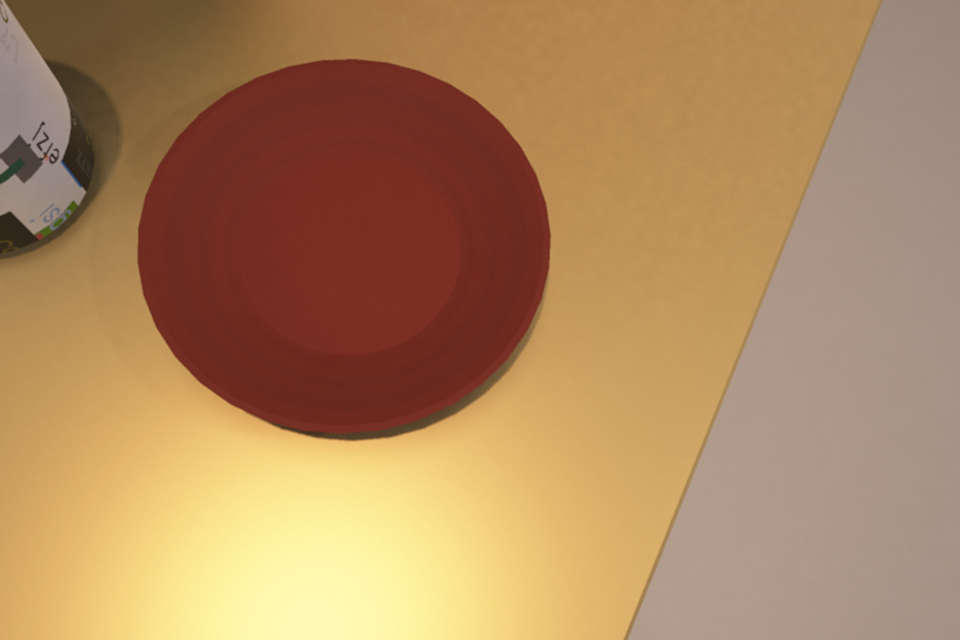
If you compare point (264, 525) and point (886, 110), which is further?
point (886, 110)

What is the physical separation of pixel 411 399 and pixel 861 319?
125.6 cm

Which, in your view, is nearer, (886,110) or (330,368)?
(330,368)

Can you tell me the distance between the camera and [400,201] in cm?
36.5

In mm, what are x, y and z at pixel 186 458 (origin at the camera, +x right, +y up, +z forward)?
(-114, -54, 326)

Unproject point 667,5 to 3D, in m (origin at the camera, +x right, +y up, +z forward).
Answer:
(0.093, 0.157, 0.416)

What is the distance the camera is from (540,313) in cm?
35.7

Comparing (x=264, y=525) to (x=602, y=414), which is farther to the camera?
(x=602, y=414)

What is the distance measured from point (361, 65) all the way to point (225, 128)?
0.211 ft

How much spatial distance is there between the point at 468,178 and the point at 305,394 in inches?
4.63

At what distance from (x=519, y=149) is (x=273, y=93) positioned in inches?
4.27

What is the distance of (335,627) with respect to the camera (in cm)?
31.0

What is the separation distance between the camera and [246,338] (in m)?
0.333

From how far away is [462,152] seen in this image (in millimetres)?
365

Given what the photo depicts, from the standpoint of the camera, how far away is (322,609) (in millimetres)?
312

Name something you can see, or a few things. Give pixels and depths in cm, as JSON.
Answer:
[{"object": "plate", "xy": [343, 246], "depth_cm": 35.6}]

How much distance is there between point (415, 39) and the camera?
15.65 inches

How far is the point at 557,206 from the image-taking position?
0.375 meters
